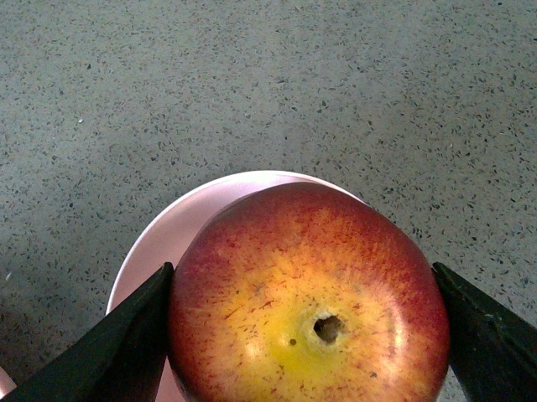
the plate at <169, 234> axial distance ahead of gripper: 3.7 cm
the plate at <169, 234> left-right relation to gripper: left
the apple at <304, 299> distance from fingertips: 3.2 cm
